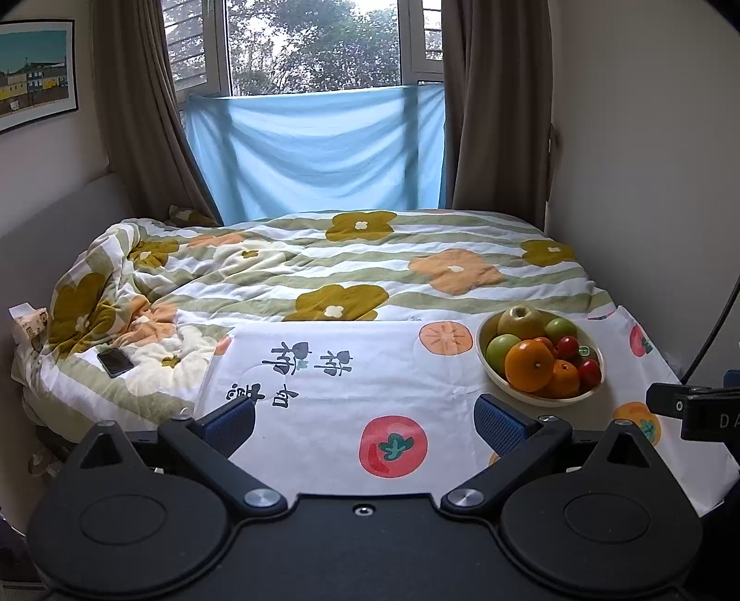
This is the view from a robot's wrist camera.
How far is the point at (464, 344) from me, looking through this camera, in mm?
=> Looks like 507 millimetres.
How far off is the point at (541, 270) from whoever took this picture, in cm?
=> 102.9 centimetres, roughly.
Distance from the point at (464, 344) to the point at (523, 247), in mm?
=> About 866 millimetres.
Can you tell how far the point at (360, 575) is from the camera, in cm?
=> It's about 4.3 centimetres away.
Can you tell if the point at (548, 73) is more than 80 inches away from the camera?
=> no
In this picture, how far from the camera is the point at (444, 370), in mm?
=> Around 466 millimetres.
